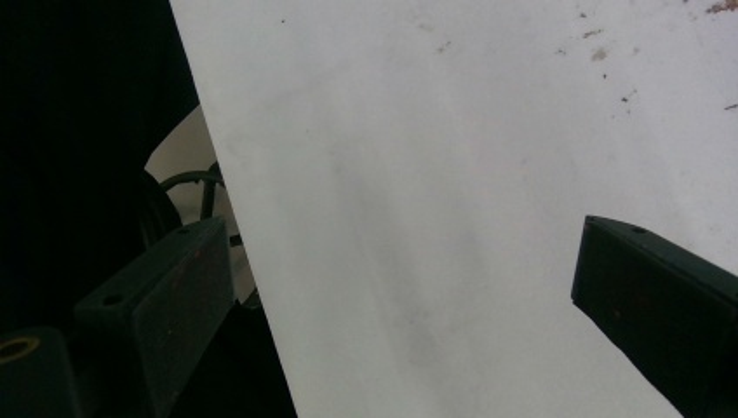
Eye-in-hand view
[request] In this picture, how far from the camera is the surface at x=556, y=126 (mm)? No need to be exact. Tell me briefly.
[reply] The depth of the surface at x=556, y=126 is 168 mm.
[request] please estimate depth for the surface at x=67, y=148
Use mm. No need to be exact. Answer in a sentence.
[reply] The range from the camera to the surface at x=67, y=148 is 315 mm.
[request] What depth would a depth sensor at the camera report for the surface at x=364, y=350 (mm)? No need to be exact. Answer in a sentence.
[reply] In this image, the depth of the surface at x=364, y=350 is roughly 178 mm.
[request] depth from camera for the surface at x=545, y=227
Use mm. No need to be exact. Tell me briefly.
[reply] The surface at x=545, y=227 sits 168 mm from the camera.
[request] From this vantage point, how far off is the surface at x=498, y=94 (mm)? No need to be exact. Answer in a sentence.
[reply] Measured from the camera, the surface at x=498, y=94 is 172 mm away.
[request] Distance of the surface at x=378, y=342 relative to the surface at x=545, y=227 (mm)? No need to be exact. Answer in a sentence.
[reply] The estimated distance from the surface at x=378, y=342 to the surface at x=545, y=227 is 92 mm.
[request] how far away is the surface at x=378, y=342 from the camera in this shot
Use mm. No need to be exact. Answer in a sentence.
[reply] In this image, the depth of the surface at x=378, y=342 is roughly 178 mm.
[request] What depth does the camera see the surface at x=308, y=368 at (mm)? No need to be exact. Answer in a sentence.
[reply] Looking through the camera, the surface at x=308, y=368 is about 182 mm away.
